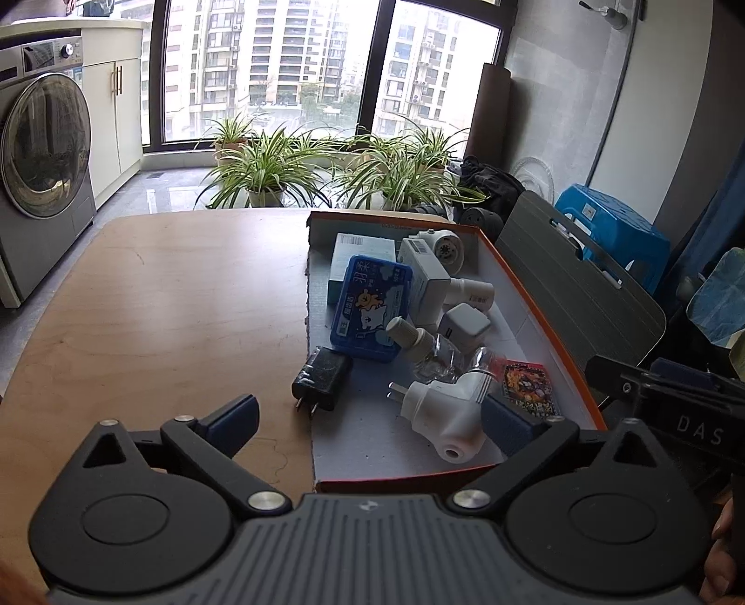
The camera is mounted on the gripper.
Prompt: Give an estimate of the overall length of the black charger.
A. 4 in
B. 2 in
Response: B. 2 in

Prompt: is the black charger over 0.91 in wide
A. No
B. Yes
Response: B. Yes

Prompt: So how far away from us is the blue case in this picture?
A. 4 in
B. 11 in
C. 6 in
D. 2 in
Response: B. 11 in

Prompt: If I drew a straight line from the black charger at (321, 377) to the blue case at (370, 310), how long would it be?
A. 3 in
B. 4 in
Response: A. 3 in

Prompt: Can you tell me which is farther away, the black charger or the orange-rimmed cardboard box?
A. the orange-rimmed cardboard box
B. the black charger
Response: A. the orange-rimmed cardboard box

